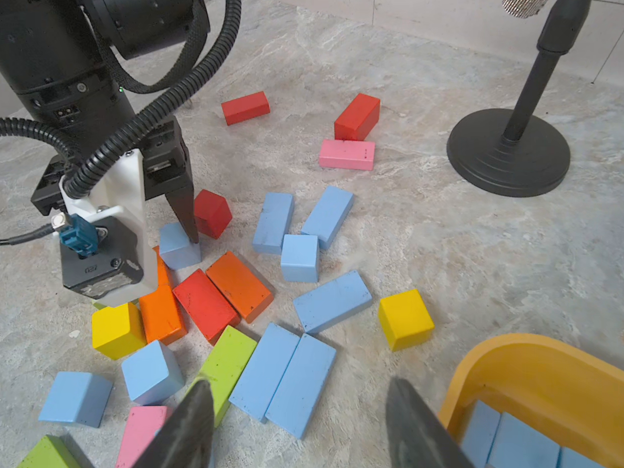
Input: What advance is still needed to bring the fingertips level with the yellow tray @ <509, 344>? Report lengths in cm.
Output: 8.0 cm
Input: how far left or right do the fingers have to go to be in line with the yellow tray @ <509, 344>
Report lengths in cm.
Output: right 12.2 cm
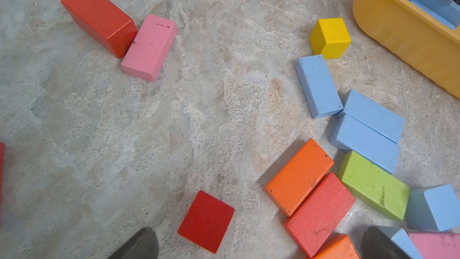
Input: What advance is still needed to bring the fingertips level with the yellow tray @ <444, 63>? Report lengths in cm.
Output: 16.5 cm
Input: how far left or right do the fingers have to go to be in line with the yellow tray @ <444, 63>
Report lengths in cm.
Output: right 18.4 cm
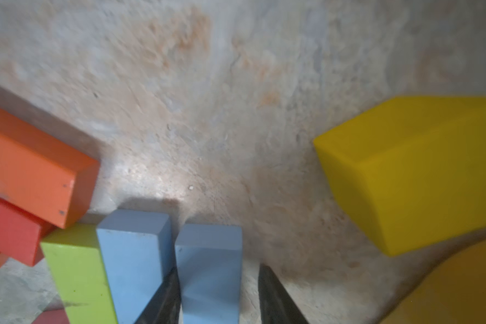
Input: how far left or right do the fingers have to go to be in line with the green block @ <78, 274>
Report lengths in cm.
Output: left 7.2 cm
